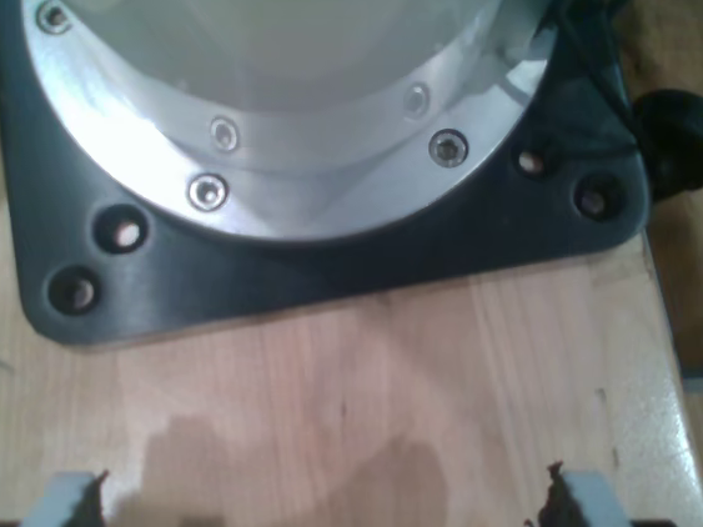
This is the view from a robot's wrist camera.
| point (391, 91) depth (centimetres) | 15 |
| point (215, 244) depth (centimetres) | 18 |
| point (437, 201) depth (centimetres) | 17 |
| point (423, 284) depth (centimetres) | 18 |
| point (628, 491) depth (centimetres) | 17 |
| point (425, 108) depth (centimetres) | 16 |
